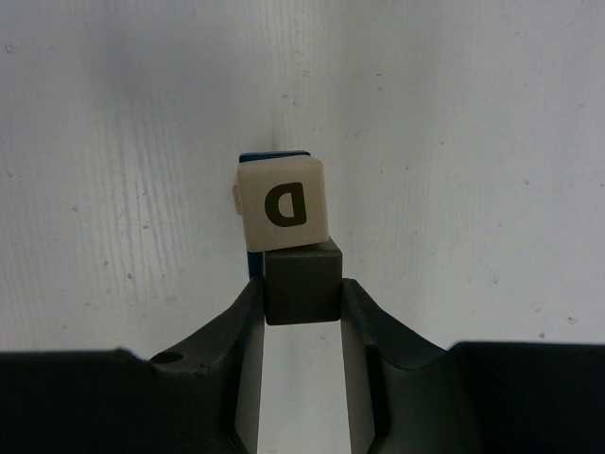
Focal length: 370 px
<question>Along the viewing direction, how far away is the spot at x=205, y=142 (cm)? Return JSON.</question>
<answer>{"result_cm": 22}</answer>
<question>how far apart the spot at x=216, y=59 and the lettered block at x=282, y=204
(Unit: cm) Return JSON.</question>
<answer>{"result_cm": 13}</answer>
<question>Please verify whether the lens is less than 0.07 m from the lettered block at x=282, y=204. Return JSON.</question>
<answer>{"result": false}</answer>
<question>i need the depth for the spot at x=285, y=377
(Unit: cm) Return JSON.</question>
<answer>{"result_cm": 26}</answer>
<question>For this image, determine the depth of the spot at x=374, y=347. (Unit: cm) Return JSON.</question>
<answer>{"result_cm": 8}</answer>
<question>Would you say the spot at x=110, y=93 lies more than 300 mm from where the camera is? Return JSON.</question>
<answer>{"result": false}</answer>
